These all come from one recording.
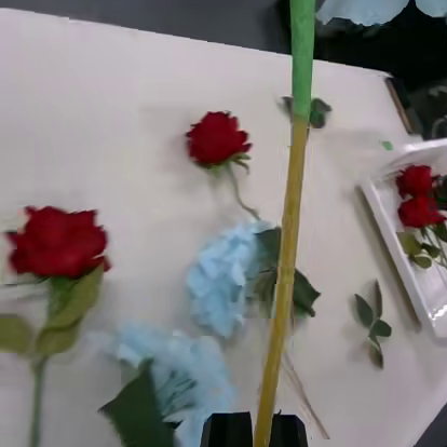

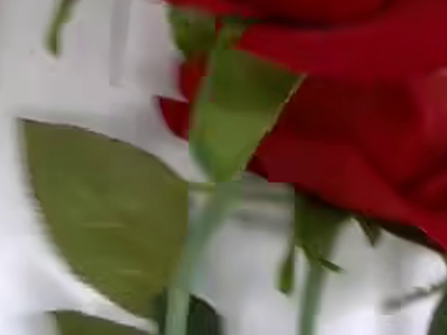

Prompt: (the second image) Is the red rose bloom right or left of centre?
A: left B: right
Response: B: right

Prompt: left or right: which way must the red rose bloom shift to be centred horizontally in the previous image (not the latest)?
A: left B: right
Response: A: left

